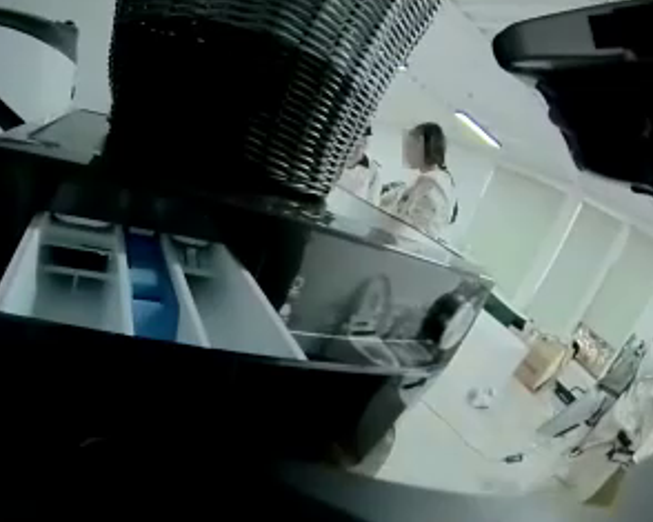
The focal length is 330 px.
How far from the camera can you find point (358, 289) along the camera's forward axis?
31.8 cm

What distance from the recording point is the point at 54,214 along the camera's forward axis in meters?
0.166

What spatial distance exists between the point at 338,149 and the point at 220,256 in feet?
0.743

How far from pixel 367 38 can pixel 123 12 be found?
0.266m

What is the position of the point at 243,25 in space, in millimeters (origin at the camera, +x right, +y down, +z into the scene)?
(-58, -216, 270)

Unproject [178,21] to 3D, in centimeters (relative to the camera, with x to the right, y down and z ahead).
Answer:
(-11.8, -23.4, 26.1)

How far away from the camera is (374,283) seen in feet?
1.071

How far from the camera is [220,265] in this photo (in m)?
0.236

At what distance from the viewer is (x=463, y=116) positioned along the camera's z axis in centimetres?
480.3

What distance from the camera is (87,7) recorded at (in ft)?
2.920

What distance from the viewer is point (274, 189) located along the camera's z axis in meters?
0.338

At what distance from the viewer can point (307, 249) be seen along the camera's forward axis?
26.9 cm

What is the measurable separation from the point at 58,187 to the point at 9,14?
0.997 m

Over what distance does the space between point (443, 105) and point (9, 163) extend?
16.788ft

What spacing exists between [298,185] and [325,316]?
141mm

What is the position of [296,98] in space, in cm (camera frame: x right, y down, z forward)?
(-2.1, -16.0, 32.4)

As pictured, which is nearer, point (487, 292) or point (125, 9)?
point (125, 9)

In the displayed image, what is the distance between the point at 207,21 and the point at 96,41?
1190 mm

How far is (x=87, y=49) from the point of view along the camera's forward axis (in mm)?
935
